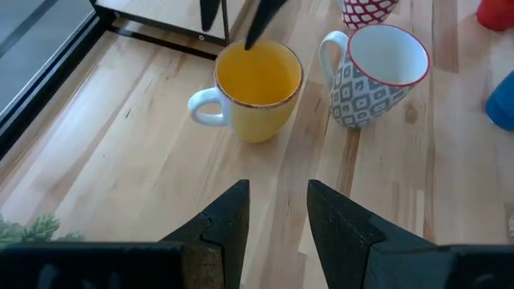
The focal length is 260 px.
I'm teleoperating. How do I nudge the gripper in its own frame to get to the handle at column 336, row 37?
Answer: right by 2.9 inches / up by 2.8 inches / forward by 8.3 inches
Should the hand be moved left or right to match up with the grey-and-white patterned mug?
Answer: right
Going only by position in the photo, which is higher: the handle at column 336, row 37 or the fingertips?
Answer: the handle at column 336, row 37
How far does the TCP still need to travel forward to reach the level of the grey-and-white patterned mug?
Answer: approximately 8.8 inches
